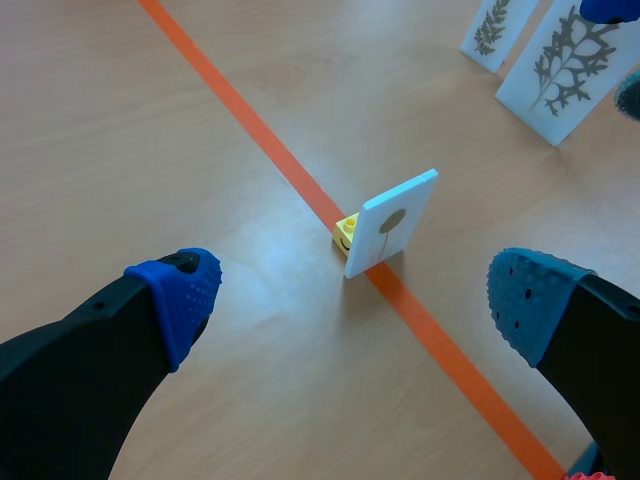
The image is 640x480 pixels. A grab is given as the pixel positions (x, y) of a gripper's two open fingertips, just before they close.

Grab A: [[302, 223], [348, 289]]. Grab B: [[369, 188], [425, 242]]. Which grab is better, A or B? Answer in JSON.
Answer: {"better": "B", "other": "misses"}

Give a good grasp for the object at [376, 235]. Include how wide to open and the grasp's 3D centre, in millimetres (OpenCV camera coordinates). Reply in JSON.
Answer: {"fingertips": [[326, 229], [448, 208]], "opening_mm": 85, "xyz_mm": [43, -19, 251]}

